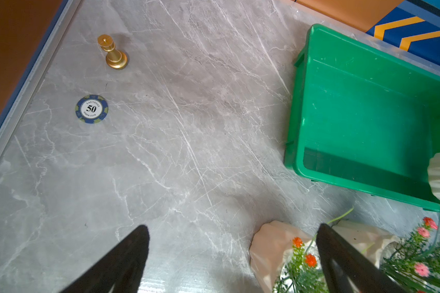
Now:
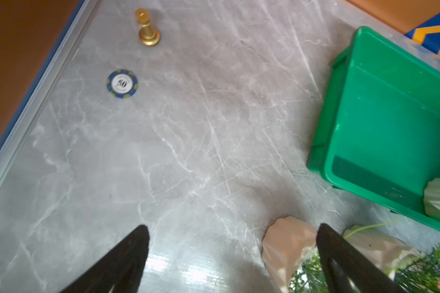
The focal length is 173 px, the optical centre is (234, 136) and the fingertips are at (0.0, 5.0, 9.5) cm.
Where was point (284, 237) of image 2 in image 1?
[268, 242]
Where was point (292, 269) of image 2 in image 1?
[275, 275]
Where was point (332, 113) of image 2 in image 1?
[298, 109]
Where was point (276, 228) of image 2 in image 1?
[260, 234]
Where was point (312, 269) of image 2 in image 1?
[296, 272]
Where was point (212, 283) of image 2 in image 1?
out of view
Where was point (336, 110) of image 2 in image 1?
[301, 105]
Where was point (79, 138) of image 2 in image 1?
[48, 169]
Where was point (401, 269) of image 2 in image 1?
[387, 259]
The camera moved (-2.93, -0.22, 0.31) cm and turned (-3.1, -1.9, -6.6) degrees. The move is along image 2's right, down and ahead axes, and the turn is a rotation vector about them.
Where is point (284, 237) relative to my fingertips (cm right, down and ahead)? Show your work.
In image 1: (268, 242)
Lens distortion: small
Corrected for the turn = (268, 242) rotated by (3.1, 1.9, 6.6) degrees = (261, 234)
Disparity in x = 261 - 284 = -23 px
Pixels from centre = 261 - 234 = 27 px
Depth = (focal length * move right - pixels from centre * move ahead) / disparity = (173 * (-2.93) - 27 * 0.31) / (-23) = (-506.89 - 8.37) / (-23) = -515.26 / (-23) = 22.4 cm
Right of the camera ≈ 6.5 cm
Down from the camera ≈ 12.2 cm
From the fingertips = (right, down, depth) - fingertips = (6.5, 12.2, 22.4) - (0.0, 5.0, 9.5) = (6.5, 7.2, 12.9) cm
Between the fingers? no
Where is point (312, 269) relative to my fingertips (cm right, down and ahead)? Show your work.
In image 1: (296, 272)
Lens distortion: small
Corrected for the turn = (296, 272) rotated by (3.1, 1.9, 6.6) degrees = (285, 265)
Disparity in x = 285 - 312 = -27 px
Pixels from centre = 285 - 234 = 51 px
Depth = (focal length * move right - pixels from centre * move ahead) / disparity = (173 * (-2.93) - 51 * 0.31) / (-27) = (-506.89 - 15.81) / (-27) = -522.7 / (-27) = 19.4 cm
Right of the camera ≈ 8.8 cm
Down from the camera ≈ 14.0 cm
From the fingertips = (right, down, depth) - fingertips = (8.8, 14.0, 19.4) - (0.0, 5.0, 9.5) = (8.8, 9.0, 9.9) cm
Between the fingers? no
